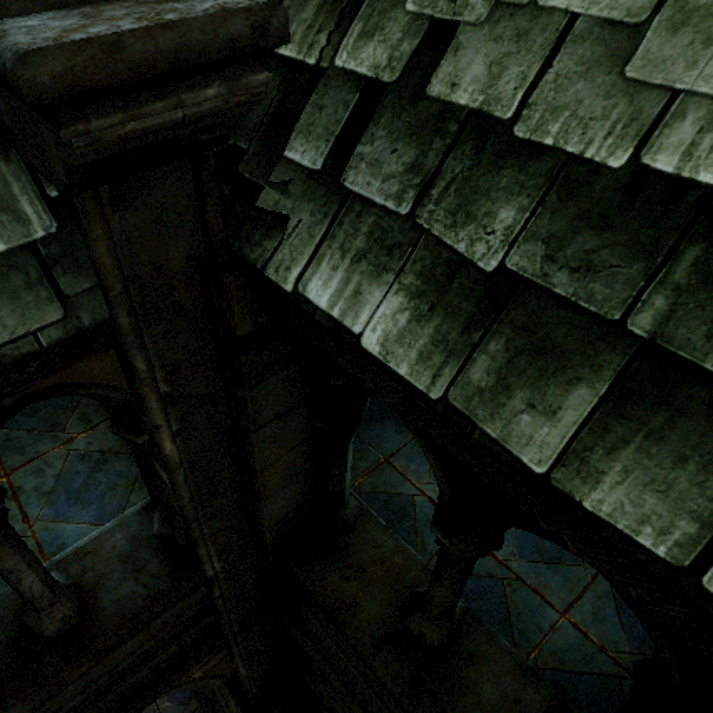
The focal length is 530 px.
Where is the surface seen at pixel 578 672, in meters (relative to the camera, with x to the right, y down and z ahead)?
(1.59, 2.29, 4.13)

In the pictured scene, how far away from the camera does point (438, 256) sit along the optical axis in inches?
65.8

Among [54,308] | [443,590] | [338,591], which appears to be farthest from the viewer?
[338,591]

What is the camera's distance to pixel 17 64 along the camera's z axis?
1017mm

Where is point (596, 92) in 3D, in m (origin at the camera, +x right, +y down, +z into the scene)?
(0.63, -0.70, 1.49)

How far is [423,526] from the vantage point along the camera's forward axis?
4.89m

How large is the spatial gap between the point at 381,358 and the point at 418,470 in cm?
377

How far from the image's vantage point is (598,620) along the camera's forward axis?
439 centimetres

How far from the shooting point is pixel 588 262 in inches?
56.8

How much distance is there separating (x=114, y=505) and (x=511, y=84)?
4833 mm

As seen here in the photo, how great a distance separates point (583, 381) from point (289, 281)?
41.0 inches

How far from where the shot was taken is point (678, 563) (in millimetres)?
1280

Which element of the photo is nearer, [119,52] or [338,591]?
[119,52]

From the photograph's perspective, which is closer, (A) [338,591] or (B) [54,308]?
(B) [54,308]

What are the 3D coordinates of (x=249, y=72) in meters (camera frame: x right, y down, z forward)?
(-0.30, -0.78, 1.43)

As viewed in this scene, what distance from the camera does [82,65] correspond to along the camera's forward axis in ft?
3.61

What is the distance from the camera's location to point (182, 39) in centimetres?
122

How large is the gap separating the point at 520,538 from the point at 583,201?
4.03 metres

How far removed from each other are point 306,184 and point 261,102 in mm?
509

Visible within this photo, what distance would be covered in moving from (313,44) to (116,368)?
1.67 m

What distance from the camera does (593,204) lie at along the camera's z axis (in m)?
1.46

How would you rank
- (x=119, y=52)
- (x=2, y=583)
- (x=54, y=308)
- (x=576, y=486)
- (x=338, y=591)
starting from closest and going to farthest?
(x=119, y=52) → (x=576, y=486) → (x=54, y=308) → (x=338, y=591) → (x=2, y=583)

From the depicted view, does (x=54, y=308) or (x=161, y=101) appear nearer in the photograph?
(x=161, y=101)
